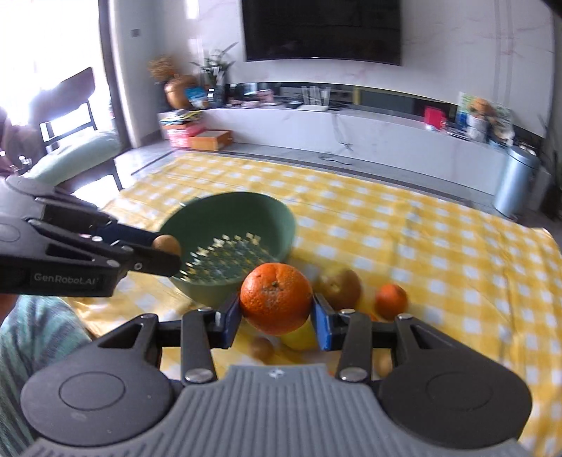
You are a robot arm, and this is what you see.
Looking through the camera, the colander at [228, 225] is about 44.0 cm away.
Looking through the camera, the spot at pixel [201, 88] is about 211.9 cm away.
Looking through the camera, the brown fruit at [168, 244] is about 18.1 cm away.
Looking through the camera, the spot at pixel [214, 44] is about 184.0 cm away.
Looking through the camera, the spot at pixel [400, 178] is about 148.4 cm away.
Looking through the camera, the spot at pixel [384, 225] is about 46.2 cm away.
